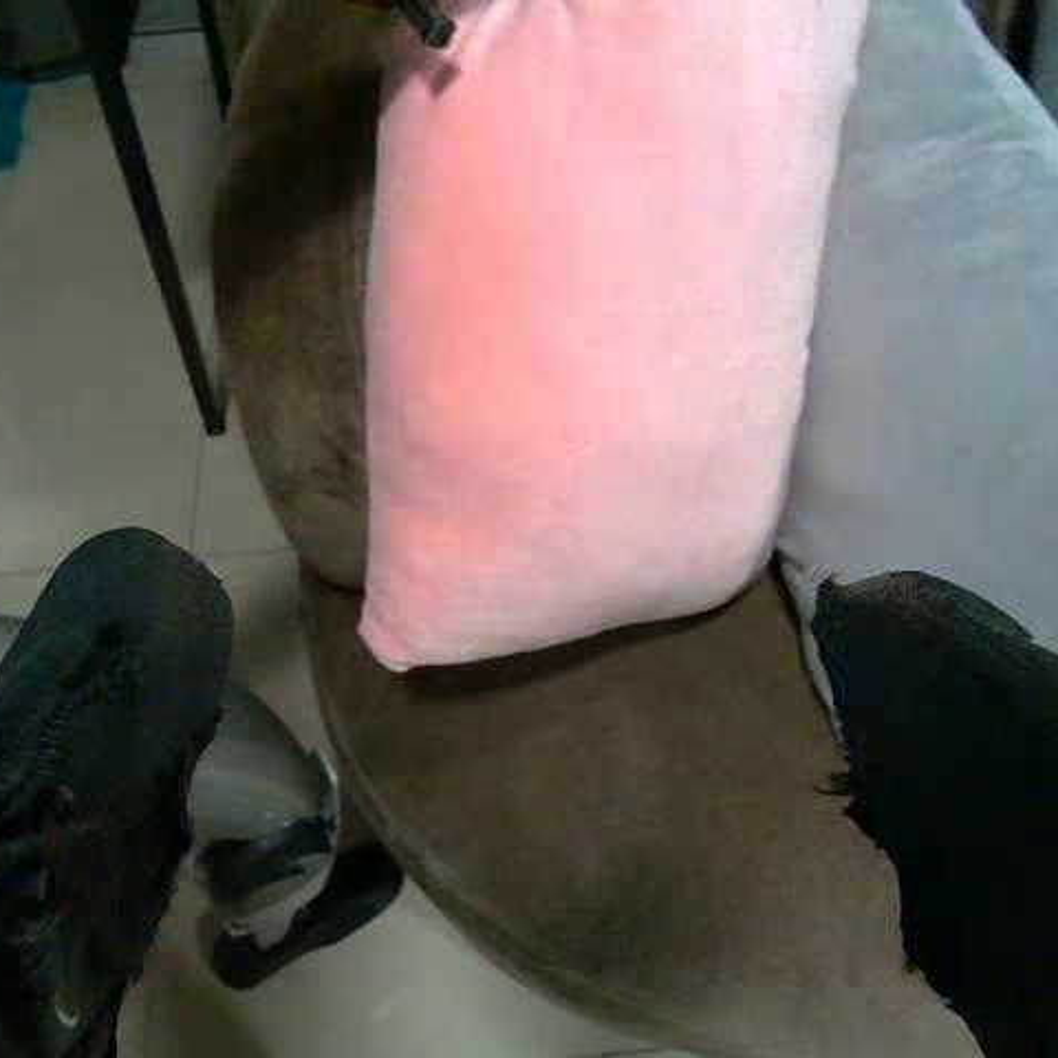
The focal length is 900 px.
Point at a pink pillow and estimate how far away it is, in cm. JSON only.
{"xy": [605, 170], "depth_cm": 36.0}
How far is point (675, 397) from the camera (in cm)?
40.3
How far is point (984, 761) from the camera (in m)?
0.076
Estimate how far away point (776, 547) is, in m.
0.515
